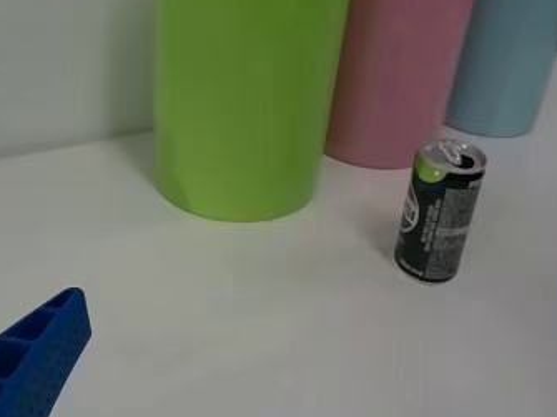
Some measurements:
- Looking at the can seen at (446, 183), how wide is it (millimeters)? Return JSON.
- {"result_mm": 47}
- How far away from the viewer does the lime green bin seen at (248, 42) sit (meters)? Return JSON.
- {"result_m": 0.454}
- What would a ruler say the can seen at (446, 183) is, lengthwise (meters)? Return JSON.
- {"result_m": 0.107}
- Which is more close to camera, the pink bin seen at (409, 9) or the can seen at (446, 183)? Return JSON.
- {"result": "can"}
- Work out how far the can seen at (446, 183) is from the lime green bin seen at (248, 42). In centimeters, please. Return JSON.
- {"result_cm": 16.7}
